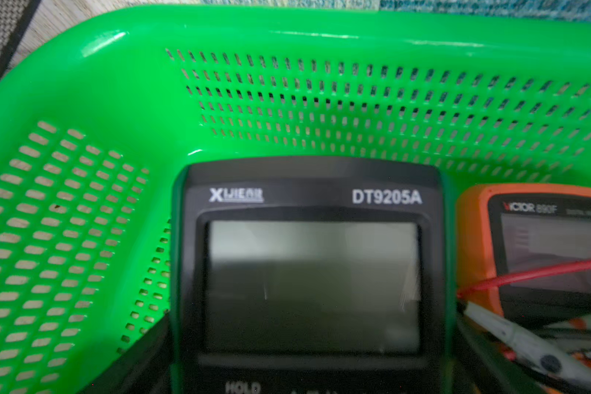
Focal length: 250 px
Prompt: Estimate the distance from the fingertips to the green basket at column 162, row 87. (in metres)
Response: 0.155

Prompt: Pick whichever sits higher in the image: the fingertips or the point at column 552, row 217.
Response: the point at column 552, row 217

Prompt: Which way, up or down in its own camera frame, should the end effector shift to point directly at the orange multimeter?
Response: up

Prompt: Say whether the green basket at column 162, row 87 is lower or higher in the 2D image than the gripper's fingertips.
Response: higher

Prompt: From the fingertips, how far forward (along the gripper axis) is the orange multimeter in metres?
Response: 0.036

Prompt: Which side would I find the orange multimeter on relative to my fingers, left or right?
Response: right

